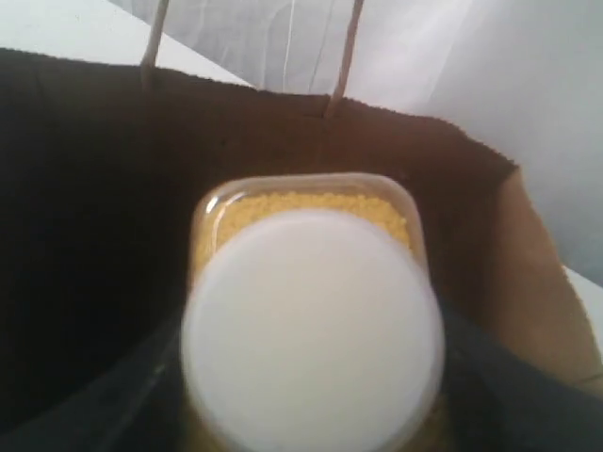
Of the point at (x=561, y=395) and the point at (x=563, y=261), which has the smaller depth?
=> point at (x=561, y=395)
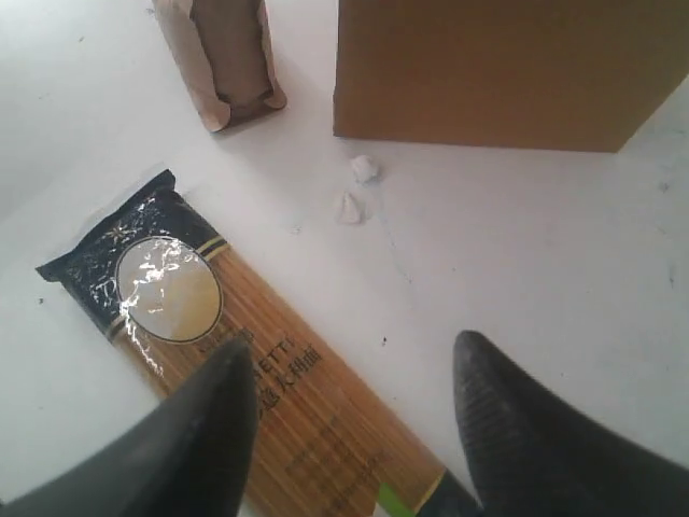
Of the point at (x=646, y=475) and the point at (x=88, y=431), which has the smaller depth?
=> point at (x=646, y=475)
